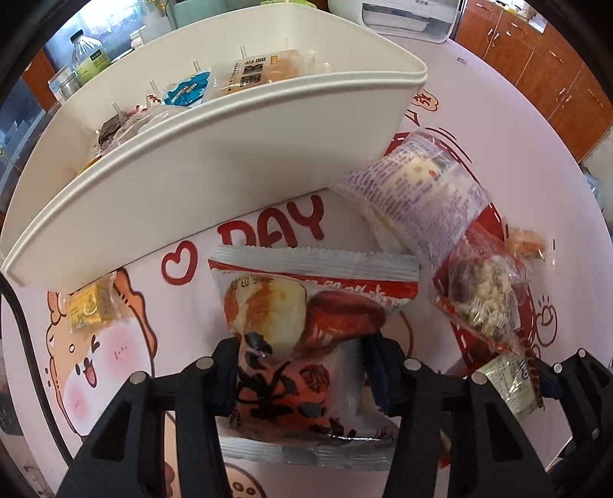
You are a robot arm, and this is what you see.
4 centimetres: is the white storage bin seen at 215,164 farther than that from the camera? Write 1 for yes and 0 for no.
1

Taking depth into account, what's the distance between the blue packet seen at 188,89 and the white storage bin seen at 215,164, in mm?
182 millimetres

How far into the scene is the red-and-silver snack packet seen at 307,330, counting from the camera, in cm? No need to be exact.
7 centimetres

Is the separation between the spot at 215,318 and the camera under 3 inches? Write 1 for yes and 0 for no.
0

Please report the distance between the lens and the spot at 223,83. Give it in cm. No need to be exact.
14 centimetres

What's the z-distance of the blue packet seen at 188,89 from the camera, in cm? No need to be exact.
18 centimetres

